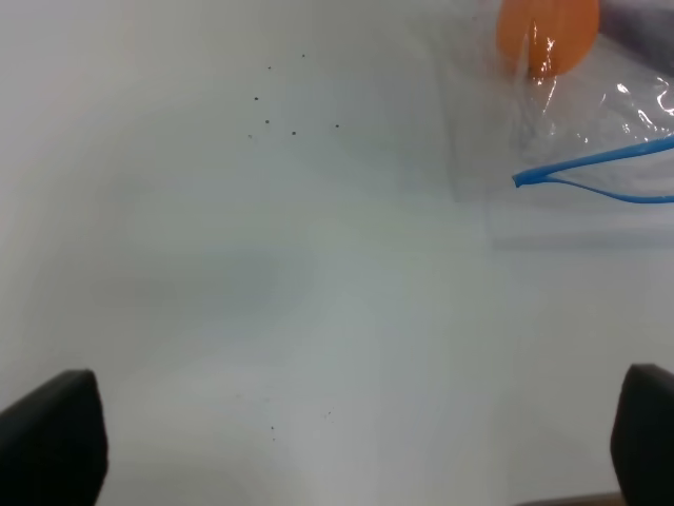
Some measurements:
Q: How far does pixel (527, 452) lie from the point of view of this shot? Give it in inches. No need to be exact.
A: approx. 15 inches
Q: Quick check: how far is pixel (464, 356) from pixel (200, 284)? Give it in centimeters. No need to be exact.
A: approx. 17 centimeters
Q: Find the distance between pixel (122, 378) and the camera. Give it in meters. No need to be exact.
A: approx. 0.38 meters
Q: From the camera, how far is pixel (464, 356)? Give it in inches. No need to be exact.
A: approx. 15 inches
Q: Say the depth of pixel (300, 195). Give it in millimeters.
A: approx. 420 millimeters
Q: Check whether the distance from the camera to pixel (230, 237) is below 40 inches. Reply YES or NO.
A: YES
